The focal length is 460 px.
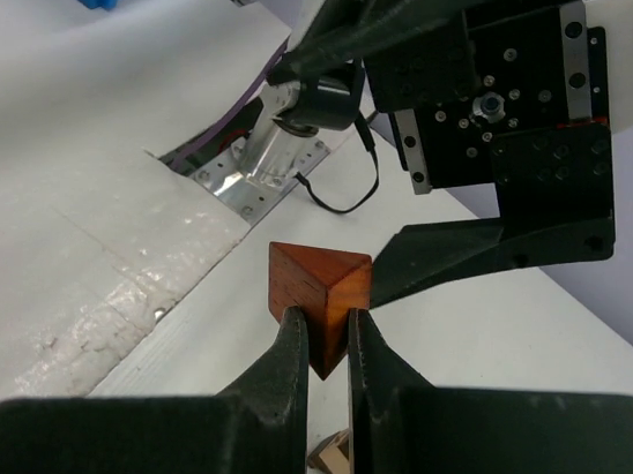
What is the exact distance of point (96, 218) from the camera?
416 mm

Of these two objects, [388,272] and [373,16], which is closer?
[373,16]

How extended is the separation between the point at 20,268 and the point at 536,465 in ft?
1.355

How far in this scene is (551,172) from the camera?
208 millimetres

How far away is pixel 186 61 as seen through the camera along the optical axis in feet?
2.017

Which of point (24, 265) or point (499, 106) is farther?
point (24, 265)

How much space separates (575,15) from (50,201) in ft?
1.346

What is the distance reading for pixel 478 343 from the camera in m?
0.569

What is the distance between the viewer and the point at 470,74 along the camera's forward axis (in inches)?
8.07

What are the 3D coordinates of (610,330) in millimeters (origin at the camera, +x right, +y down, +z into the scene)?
(514, 163, 759)

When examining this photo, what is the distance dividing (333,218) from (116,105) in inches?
10.87

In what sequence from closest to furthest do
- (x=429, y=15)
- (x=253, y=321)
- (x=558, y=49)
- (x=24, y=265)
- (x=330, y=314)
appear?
(x=330, y=314)
(x=429, y=15)
(x=558, y=49)
(x=24, y=265)
(x=253, y=321)

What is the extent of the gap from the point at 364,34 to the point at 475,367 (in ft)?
1.570

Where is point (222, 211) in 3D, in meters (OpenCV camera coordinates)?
(-0.100, -0.027, 0.490)

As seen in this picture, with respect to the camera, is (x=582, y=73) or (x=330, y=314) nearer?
(x=330, y=314)

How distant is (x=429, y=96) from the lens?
0.712 ft

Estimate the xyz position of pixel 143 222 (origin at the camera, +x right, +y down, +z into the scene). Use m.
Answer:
(-0.163, -0.014, 0.438)

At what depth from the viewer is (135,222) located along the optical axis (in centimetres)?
43.4

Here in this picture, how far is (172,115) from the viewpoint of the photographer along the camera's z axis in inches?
21.35

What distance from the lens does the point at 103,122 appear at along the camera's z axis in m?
0.486

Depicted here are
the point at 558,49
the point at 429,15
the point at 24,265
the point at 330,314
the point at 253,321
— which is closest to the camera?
the point at 330,314

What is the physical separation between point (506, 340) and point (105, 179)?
0.523 m
